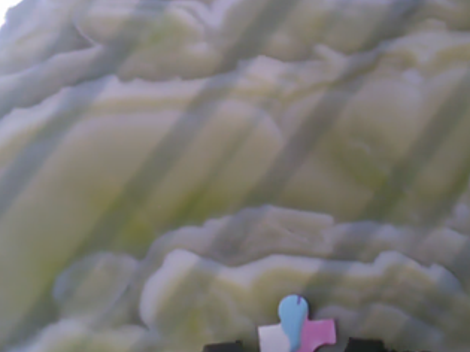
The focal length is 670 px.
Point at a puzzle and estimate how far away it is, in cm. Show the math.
Location: (293, 339)
Opposite edges: (258, 337), (334, 331)
Size in the image = √((334 − 258)² + (337 − 331)²) = 76 px
Physical size ≈ 3.0 cm
Distance = focal length × physical size / size in the image = 670 × 3.0 / 76 = 26.4 cm
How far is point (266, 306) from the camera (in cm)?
26.3
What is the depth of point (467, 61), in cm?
26.9
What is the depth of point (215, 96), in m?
0.27
